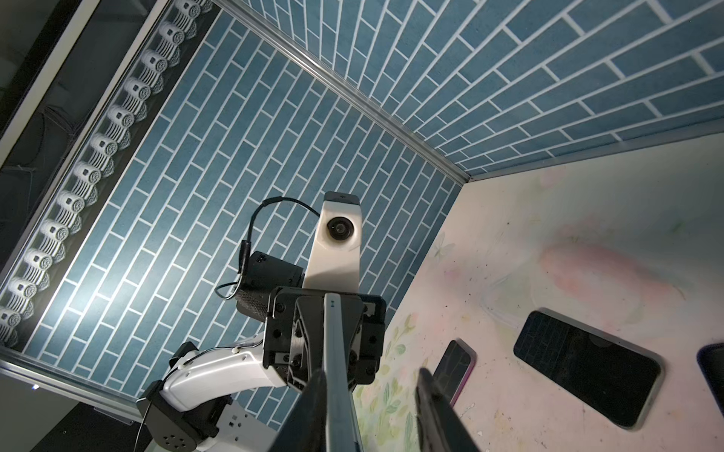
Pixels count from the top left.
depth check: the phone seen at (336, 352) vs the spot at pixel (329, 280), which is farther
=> The spot at pixel (329, 280)
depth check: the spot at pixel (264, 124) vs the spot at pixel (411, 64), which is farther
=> The spot at pixel (264, 124)
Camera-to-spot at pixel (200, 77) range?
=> 26.6 in
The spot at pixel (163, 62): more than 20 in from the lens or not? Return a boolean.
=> True
